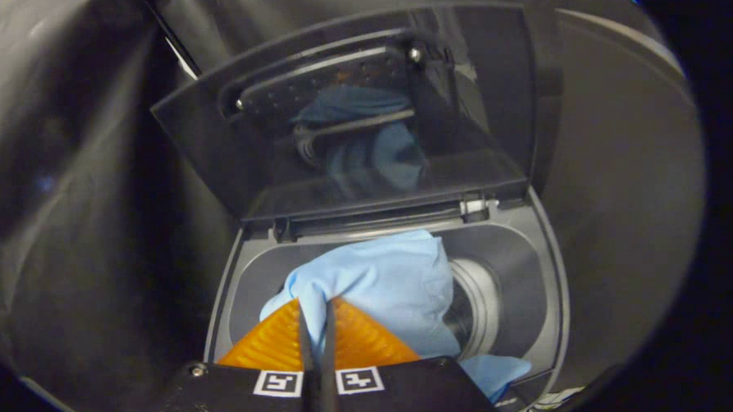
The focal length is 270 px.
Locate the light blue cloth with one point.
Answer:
(387, 286)

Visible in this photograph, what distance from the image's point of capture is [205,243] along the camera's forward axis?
1.222ft

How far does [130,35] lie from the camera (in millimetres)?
198

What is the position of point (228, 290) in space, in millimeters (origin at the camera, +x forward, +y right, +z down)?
(266, -153, 116)

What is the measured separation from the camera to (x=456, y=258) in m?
0.297

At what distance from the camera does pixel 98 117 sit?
19.5 cm

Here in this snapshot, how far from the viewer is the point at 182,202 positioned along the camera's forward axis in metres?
0.340

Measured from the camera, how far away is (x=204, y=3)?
25.3 cm

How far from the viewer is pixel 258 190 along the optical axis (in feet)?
0.885

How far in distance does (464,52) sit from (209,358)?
39.9 cm

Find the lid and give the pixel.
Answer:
(281, 130)

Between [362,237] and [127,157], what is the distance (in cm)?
33.1

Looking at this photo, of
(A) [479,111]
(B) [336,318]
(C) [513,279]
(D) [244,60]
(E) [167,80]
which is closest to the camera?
(B) [336,318]

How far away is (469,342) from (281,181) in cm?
28.1

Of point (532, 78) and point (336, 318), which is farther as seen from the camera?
point (532, 78)

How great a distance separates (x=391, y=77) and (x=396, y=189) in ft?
0.424

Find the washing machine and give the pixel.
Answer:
(547, 277)

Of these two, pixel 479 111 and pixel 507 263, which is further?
pixel 507 263

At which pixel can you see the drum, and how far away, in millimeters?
[486,302], 257 millimeters

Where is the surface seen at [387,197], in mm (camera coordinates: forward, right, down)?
(275, 22, -10)

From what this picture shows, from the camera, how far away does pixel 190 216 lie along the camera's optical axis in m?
0.352
